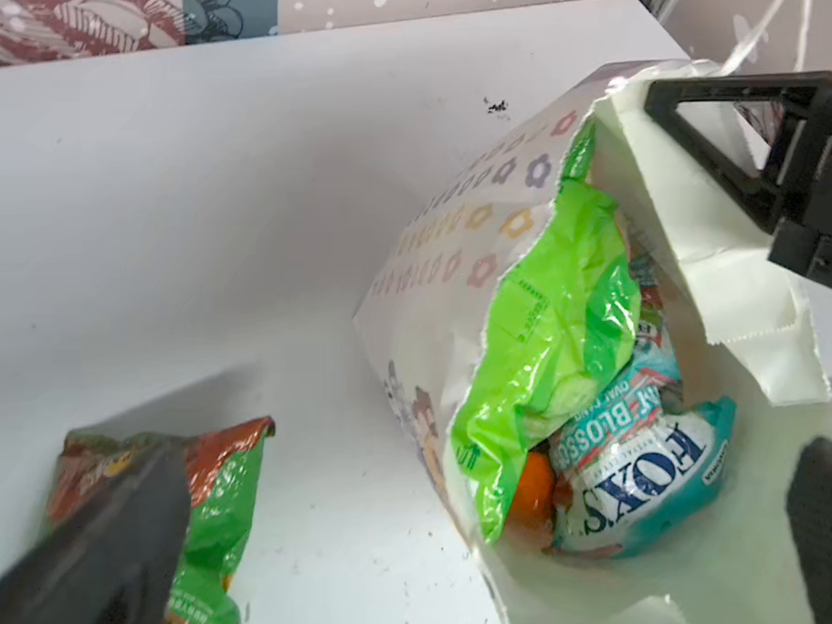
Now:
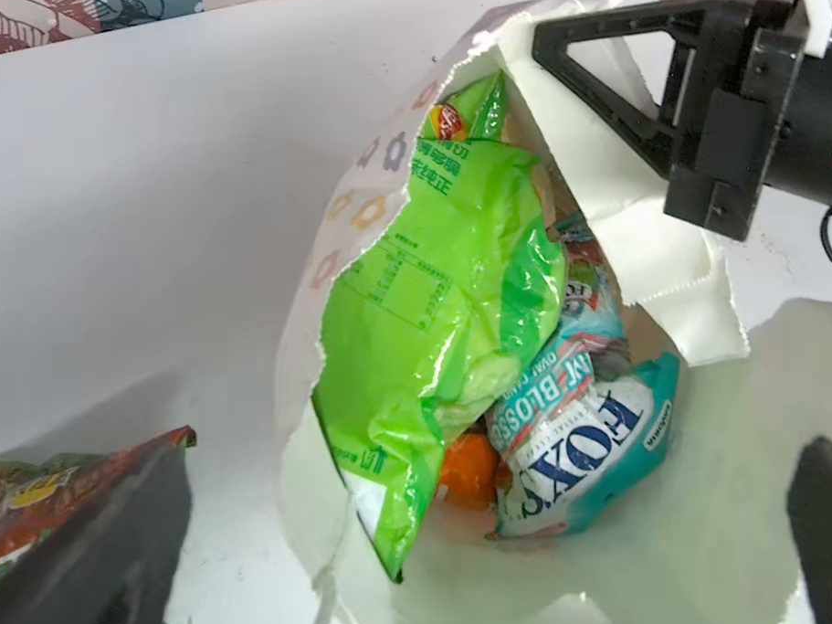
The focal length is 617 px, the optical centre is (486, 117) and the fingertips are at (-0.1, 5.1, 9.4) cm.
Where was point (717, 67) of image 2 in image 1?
[825, 137]
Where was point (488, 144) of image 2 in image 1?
[576, 184]
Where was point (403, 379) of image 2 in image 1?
[501, 385]
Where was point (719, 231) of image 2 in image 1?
[819, 281]
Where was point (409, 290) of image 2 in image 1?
[510, 304]
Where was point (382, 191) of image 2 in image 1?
[525, 205]
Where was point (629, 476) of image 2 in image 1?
[686, 507]
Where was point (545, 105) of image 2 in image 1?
[650, 154]
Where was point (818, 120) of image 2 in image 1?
out of view
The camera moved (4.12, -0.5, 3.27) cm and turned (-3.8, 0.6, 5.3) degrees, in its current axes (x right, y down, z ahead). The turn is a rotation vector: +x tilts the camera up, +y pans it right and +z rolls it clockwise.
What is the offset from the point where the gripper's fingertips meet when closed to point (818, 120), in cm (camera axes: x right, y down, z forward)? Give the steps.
Same point in image 1: out of view, so can't triangulate
Estimated depth ~ 19.7 cm
Right of the camera = (x - centre x) * depth / focal length = (818 - 486) * 19.7 / 617 = 10.6 cm
Down from the camera = (y - centre y) * depth / focal length = (120 - 117) * 19.7 / 617 = 0.1 cm
From the fingertips = (right, down, depth) - fingertips = (10.6, 0.1, 19.7) - (-0.1, 5.1, 9.4) = (10.7, -5.0, 10.3) cm
Between the fingers? no
